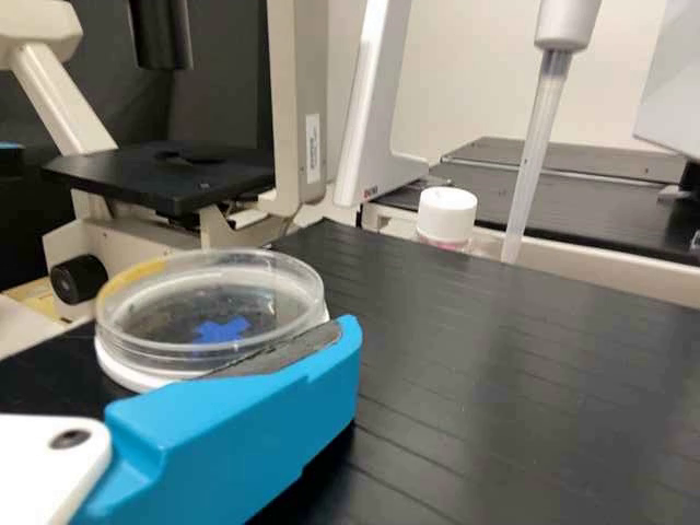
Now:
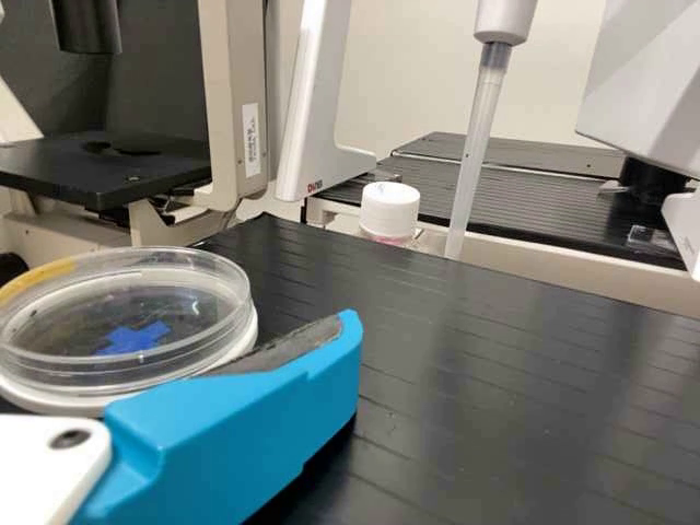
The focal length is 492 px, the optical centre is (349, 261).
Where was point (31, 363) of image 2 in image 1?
[136, 348]
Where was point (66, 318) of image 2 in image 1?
[162, 311]
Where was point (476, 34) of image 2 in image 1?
[536, 41]
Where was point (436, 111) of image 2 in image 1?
[485, 116]
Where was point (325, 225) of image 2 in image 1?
[380, 230]
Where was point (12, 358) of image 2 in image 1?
[120, 343]
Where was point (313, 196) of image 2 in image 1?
[369, 201]
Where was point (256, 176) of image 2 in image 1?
[316, 183]
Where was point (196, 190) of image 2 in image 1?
[260, 196]
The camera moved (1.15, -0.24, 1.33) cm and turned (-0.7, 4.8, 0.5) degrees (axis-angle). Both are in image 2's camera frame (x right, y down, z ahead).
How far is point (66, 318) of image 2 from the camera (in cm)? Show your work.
In image 1: (162, 311)
Lens distortion: small
With the camera's turn undone = (162, 311) rotated by (0.7, -4.8, -0.5) degrees = (114, 309)
Disparity in x = 114 − 66 = 48 px
Pixels from centre = 114 − 349 = -235 px
Depth = (focal length × move right − pixels from centre × move ahead) ÷ disparity = (492 × 1.15 − (-235) × 1.33) ÷ 48 = (565.8 − (-312.55)) ÷ 48 = 878.35 ÷ 48 = 18.3 cm
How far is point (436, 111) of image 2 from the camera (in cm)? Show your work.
In image 1: (485, 116)
Lens distortion: small
With the camera's turn undone = (485, 116) rotated by (0.7, -4.8, -0.5) degrees = (441, 111)
Disparity in x = 441 − 436 = 5 px, too small to triangulate
Estimated depth ≈ 111.0 cm
